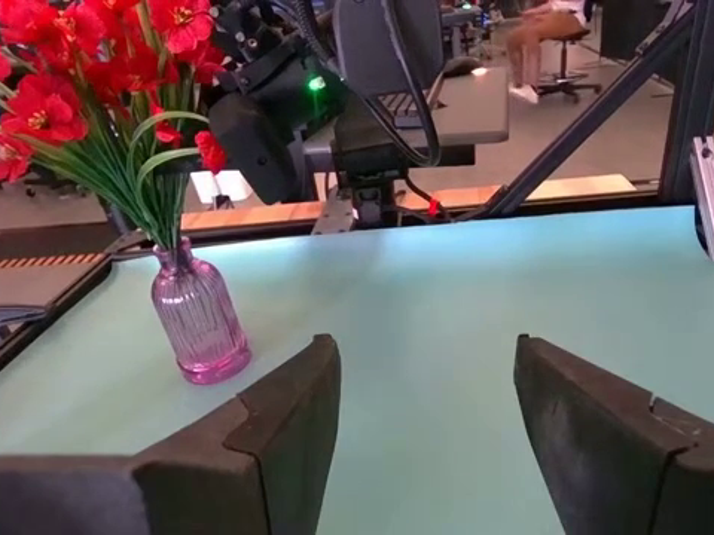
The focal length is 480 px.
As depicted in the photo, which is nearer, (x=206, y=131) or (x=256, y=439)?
(x=256, y=439)

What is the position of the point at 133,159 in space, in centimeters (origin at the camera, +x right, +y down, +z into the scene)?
(-14.9, -7.2, 33.0)

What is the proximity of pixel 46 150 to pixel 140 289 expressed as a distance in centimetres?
34.2

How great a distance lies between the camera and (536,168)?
563 mm

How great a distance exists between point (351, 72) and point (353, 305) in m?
0.290

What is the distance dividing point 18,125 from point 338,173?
338 millimetres

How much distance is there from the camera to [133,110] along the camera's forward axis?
32.1 cm

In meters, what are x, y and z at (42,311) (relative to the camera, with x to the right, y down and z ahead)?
(-0.364, 0.051, 0.576)

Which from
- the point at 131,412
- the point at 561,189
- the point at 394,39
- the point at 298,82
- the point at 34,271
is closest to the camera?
the point at 394,39

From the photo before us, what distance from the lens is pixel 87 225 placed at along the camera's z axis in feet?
11.672

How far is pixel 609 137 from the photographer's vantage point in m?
3.114

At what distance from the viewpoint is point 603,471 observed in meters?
0.069

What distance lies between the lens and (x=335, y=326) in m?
0.487

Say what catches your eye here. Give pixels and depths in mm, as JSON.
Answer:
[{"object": "pink vase", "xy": [198, 321], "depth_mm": 408}]

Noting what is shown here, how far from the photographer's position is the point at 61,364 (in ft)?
1.665

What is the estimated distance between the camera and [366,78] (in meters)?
0.263

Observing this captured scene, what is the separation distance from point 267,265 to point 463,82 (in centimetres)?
79.5

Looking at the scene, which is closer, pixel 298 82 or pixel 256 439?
pixel 256 439
